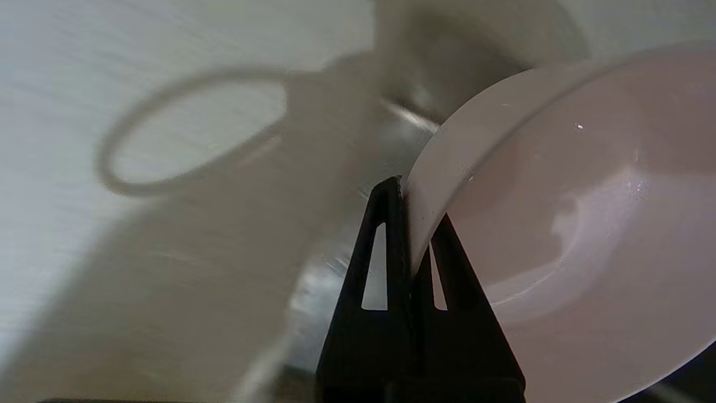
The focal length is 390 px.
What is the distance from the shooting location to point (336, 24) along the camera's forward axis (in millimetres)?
214

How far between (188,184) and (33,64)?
8.9 centimetres

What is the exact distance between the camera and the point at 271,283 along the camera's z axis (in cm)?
21.7

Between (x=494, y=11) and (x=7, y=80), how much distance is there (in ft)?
0.838

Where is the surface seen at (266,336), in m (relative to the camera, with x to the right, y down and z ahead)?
(-0.051, 0.076, 0.218)

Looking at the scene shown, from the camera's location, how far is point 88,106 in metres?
0.195

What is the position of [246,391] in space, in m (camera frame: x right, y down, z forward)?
(-0.063, 0.108, 0.219)

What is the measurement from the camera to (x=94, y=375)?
20.6 cm

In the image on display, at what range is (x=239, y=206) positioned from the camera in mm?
212

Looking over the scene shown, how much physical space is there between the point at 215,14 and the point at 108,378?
200mm

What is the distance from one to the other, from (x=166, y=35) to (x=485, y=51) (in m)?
0.176

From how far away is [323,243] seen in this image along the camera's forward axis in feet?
0.727

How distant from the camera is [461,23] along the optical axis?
22.8cm

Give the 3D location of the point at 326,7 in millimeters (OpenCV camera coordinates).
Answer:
(-17, -104, 212)

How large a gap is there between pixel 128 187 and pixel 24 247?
0.192ft

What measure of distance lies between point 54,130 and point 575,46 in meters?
0.294

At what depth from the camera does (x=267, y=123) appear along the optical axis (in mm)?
213

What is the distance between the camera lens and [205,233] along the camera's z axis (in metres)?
0.211
